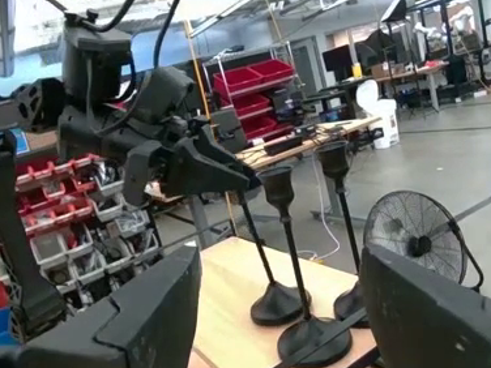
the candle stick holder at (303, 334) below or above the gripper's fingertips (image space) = below
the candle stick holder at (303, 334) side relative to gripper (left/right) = right
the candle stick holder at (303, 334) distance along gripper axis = 0.220 meters
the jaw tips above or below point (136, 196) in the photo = below
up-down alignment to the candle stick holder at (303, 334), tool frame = down by 0.203 meters
